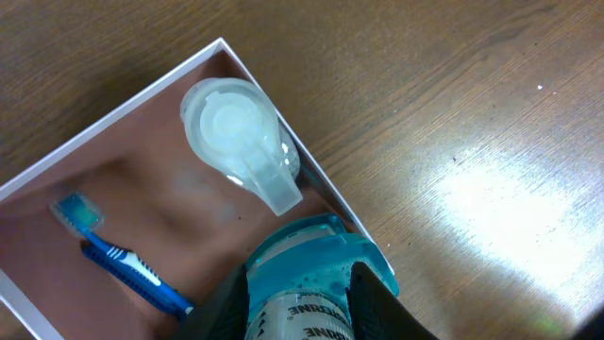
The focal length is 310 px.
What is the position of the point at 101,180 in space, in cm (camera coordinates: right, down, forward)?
(-17.4, 0.9, 26.2)

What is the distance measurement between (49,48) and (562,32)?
49.9 centimetres

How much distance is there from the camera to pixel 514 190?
0.320 metres

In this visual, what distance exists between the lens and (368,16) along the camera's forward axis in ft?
0.968

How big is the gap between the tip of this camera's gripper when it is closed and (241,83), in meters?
0.076

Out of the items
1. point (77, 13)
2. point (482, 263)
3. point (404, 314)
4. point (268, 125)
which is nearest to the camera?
point (404, 314)

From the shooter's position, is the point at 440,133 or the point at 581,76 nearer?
the point at 440,133

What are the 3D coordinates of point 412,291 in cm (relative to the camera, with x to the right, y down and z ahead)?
(11.0, 12.1, 30.5)

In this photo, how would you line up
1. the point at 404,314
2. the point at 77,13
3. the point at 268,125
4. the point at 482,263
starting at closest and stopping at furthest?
the point at 404,314, the point at 268,125, the point at 77,13, the point at 482,263

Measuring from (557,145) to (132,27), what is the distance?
439 millimetres

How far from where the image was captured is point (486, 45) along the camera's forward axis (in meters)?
0.312

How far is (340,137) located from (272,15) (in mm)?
129

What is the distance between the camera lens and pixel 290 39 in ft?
0.937

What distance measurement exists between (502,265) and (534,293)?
50 mm

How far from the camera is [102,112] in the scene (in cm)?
26.5

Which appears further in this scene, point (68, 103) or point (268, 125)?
point (68, 103)

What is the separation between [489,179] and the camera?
0.315 meters

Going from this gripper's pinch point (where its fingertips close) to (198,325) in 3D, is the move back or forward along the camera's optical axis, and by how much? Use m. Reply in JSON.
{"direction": "back", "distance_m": 0.036}

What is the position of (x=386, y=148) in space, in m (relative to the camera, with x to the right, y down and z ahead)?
(0.082, -0.021, 0.300)

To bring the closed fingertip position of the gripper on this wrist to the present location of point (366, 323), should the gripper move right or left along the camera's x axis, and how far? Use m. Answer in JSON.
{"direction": "right", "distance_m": 0.017}

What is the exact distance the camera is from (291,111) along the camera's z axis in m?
0.287

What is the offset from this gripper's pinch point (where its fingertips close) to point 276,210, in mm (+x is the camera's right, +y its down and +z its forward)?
(-10, -18, 26)

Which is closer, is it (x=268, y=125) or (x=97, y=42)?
(x=268, y=125)

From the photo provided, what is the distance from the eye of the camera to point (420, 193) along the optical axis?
0.305m

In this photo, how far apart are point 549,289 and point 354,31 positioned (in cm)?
34.2

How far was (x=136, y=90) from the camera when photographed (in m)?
0.268

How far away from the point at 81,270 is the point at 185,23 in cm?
22.4
